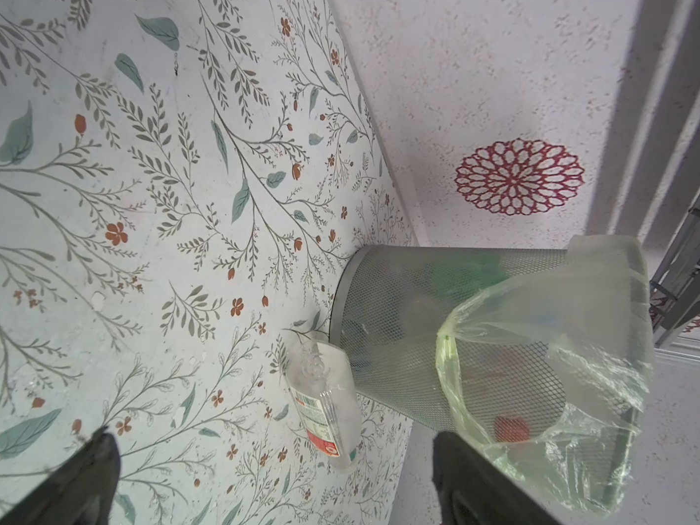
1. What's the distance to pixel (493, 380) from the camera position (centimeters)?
34.7 cm
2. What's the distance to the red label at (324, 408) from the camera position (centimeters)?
34.8 cm
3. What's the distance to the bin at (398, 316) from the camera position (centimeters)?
41.6 cm
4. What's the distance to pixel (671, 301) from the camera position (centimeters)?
54.4 cm
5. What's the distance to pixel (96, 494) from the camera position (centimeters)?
6.9 cm
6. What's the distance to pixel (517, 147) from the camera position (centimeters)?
54.9 cm
